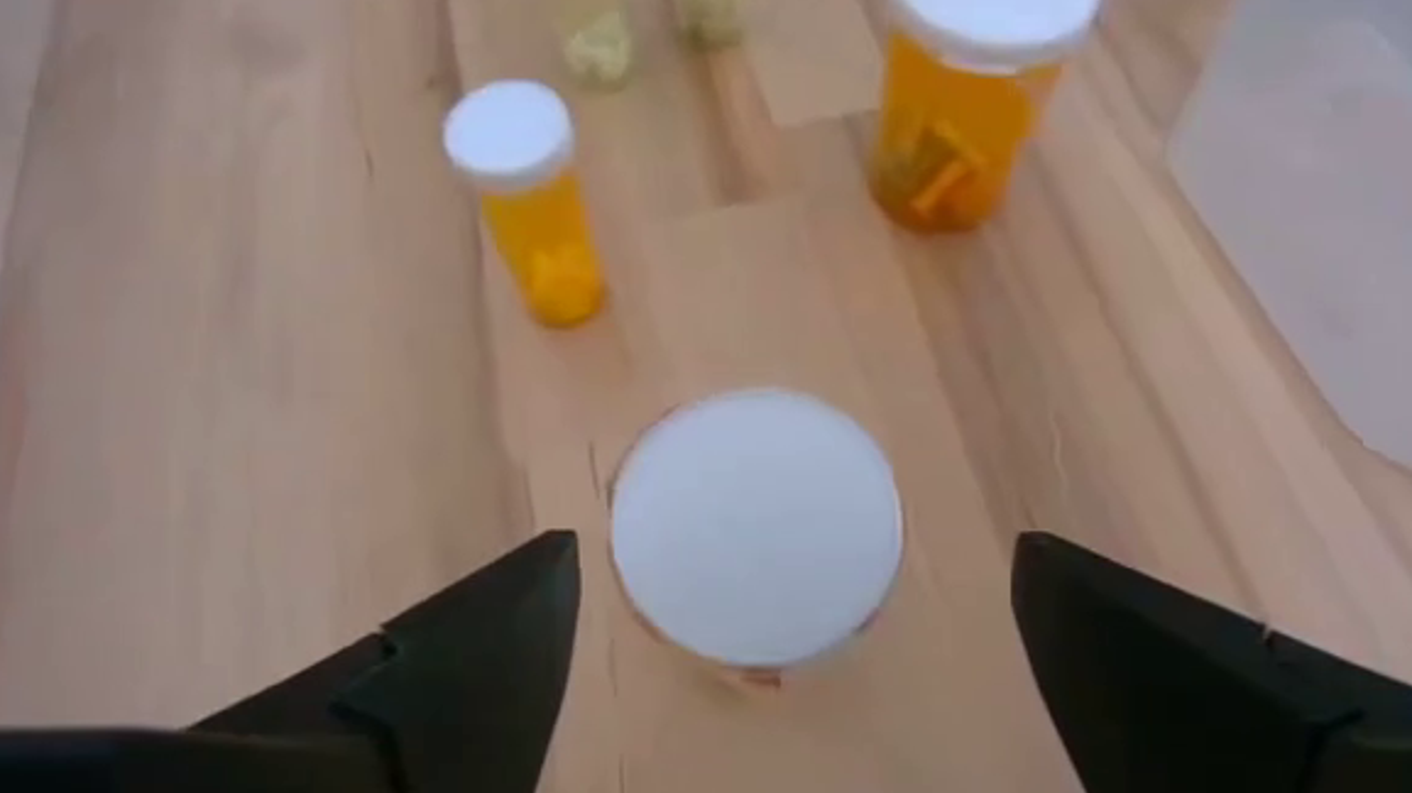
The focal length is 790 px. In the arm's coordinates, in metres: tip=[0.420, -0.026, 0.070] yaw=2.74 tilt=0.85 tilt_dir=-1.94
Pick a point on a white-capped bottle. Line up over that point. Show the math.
White-capped bottle: at (754, 529)
Spot straight below the gripper: (806, 579)
Gap right in the picture ≈ -0.007 m
Gap up in the picture ≈ 0.008 m
Picture right, in the arm's axes = (cos(yaw), sin(yaw)) = (cos(2.74), sin(2.74)) = (-0.920, 0.391)
Picture up, in the arm's axes = (-sin(yaw), cos(yaw)) = (-0.391, -0.920)
Move = gap right · picture right + gap up · picture up = -0.007 · (-0.920, 0.391) + 0.008 · (-0.391, -0.920) = (0.003, -0.010) m
Target = tip + move = (0.420, -0.026) + (0.003, -0.010) = (0.423, -0.036) m
Distance to move = √(0.003² + (-0.010)²) = 0.010 m
Lined up to begin with (within 0.02 m)? 0.010 < 0.02, so yes
